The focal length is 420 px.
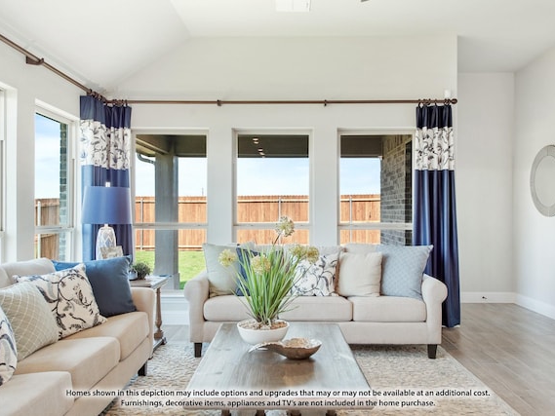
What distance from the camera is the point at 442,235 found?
4404mm

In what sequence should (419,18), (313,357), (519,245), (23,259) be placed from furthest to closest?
1. (519,245)
2. (419,18)
3. (23,259)
4. (313,357)

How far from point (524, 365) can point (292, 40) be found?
12.6 feet

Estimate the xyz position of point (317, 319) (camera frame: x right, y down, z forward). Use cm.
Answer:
(34, 94, 355)

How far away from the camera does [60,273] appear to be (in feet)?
8.64

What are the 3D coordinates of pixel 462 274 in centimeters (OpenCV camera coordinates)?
(243, 87, 549)

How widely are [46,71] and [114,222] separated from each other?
145 centimetres

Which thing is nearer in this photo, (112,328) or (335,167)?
(112,328)

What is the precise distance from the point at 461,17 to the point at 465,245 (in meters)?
2.83

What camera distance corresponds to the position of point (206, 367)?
2079 millimetres

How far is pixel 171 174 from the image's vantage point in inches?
191

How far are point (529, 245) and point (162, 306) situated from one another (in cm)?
447

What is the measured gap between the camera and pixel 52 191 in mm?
3979

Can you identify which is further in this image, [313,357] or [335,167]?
[335,167]

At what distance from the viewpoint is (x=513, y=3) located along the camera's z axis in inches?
151

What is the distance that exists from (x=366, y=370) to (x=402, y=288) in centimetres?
83

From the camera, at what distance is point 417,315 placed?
352 centimetres

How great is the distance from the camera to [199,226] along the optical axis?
481 cm

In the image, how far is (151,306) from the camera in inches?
123

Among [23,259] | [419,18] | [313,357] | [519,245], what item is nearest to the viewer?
[313,357]

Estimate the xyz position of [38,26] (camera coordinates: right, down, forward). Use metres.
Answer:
(-1.80, -1.37, 3.16)

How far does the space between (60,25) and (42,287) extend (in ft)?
6.92
